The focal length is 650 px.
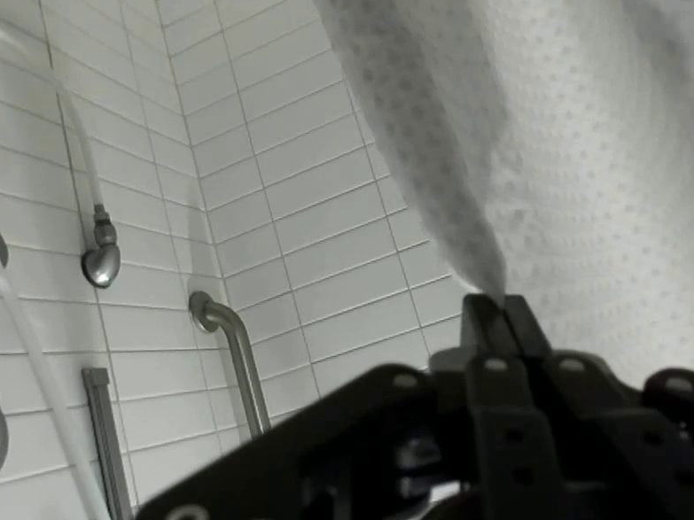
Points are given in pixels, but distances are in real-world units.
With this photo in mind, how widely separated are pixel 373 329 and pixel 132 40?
28.81 inches

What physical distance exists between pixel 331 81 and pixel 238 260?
396 millimetres

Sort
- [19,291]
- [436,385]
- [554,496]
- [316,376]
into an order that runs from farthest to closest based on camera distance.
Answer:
[316,376], [19,291], [436,385], [554,496]

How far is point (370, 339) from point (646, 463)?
110.2 cm

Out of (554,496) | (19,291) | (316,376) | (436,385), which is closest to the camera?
(554,496)

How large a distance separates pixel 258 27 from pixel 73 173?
21.86 inches

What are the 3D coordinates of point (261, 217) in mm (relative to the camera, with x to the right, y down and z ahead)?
(-168, -84, 1296)

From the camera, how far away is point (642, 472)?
8.7 centimetres

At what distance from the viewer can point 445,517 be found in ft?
0.291

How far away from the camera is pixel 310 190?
127.0 centimetres

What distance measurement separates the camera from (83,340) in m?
0.913

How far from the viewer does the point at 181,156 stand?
131.9 cm

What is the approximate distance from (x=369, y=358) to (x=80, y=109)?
639mm

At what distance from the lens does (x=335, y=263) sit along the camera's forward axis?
4.030ft

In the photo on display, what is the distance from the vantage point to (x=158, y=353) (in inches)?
41.27

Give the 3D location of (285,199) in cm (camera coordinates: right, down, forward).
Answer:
(-11.9, -11.8, 128.5)

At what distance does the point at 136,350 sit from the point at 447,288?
1.723ft

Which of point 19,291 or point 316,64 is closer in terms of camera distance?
point 19,291

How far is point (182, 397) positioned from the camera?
1.064m

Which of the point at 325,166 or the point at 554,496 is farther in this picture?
the point at 325,166

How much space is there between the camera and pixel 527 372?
0.416 feet

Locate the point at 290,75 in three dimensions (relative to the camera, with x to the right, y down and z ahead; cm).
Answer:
(-11.3, -37.2, 132.9)
